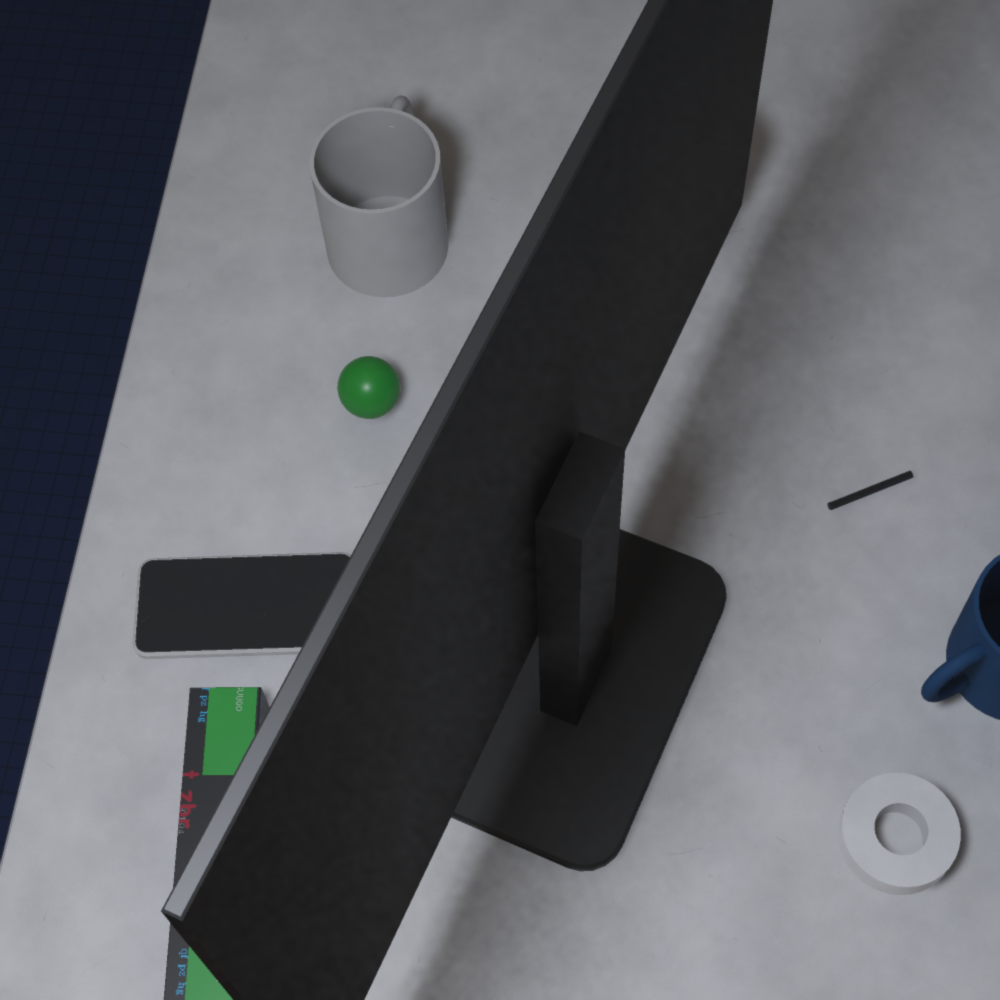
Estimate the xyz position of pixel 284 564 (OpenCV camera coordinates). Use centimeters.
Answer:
(-14.1, 4.2, 116.8)

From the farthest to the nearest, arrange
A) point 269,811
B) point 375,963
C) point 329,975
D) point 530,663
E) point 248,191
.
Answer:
point 248,191 > point 530,663 > point 375,963 > point 329,975 > point 269,811

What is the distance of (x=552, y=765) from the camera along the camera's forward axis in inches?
43.29

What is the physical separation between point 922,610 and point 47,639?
1029 millimetres

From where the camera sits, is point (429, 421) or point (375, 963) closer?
point (429, 421)

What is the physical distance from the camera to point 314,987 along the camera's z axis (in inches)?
31.44

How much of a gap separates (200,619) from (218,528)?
70mm

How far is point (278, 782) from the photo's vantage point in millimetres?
621

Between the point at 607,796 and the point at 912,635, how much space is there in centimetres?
22.5

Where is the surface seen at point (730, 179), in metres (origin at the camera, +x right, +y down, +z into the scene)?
(0.137, -0.190, 1.061)

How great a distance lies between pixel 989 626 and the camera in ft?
3.736

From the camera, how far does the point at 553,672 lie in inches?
41.17

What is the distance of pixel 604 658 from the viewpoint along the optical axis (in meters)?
1.115

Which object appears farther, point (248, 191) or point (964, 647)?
point (248, 191)

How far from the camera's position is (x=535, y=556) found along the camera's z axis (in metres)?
0.918

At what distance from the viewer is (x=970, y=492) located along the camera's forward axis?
1186 millimetres

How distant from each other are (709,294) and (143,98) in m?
1.136
